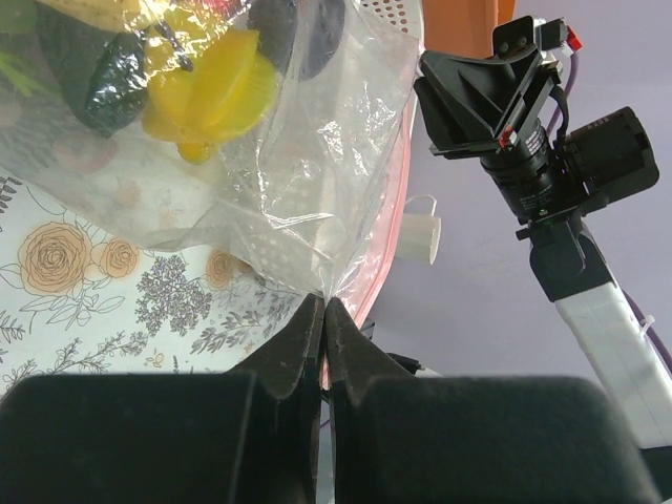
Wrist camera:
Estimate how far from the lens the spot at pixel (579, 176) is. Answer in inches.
14.2 inches.

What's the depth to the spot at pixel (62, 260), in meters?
0.224 meters.

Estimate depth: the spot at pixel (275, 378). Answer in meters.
0.075 meters.

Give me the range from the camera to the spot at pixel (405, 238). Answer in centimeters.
69.3 centimeters.

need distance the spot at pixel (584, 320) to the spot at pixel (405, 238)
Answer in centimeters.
33.3 centimeters.

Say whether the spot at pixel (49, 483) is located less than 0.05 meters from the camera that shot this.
Yes.

